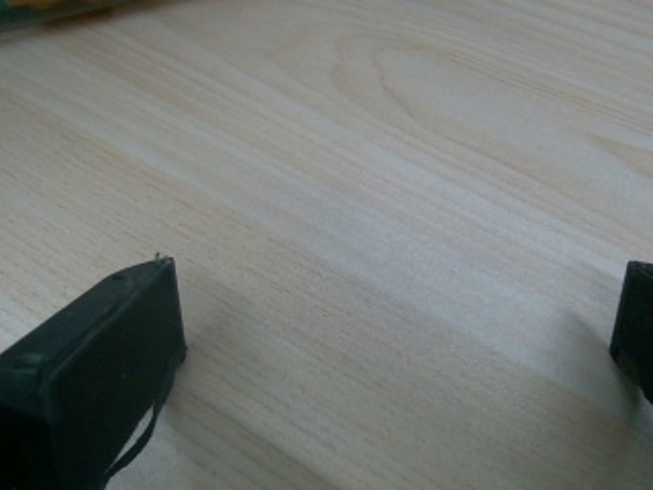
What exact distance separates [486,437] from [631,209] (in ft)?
0.23

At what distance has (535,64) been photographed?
0.13 metres

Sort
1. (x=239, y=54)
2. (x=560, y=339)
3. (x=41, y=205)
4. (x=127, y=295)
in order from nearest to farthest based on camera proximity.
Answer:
(x=127, y=295), (x=560, y=339), (x=41, y=205), (x=239, y=54)

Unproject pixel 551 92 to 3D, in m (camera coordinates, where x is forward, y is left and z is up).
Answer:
(0.128, -0.067, 0.045)

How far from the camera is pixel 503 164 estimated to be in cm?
11.7

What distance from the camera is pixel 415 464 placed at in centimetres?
8.6

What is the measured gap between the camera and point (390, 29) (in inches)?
5.66

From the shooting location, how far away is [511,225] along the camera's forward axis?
4.27 inches

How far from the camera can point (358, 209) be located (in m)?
0.11

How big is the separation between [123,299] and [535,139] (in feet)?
0.36

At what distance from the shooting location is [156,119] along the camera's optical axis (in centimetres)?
13.2

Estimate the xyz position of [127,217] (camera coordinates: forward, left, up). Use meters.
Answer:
(0.117, 0.051, 0.007)

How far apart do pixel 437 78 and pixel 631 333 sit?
90 millimetres

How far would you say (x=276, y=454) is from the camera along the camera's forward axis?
8.9 centimetres

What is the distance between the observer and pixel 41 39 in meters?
0.15

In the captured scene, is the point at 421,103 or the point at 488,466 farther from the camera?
the point at 421,103

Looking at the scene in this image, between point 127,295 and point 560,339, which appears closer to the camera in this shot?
point 127,295

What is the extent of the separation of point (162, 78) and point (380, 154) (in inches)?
2.86

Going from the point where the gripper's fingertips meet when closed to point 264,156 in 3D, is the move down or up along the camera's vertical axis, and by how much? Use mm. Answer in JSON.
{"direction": "up", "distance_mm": 31}

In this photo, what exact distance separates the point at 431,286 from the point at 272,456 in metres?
0.05

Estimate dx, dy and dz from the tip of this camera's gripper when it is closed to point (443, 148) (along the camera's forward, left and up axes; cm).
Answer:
(0.9, -1.6, 3.3)

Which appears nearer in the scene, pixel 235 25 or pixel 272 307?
pixel 272 307

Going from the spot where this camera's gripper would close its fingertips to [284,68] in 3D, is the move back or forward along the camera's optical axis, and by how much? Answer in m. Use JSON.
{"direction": "forward", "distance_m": 0.027}

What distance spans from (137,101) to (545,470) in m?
0.14

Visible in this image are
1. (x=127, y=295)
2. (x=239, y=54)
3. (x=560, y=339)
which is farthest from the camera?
(x=239, y=54)

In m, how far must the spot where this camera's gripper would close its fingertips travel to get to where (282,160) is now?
0.04

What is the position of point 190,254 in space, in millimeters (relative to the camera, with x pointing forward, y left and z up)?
(111, 33, -2)
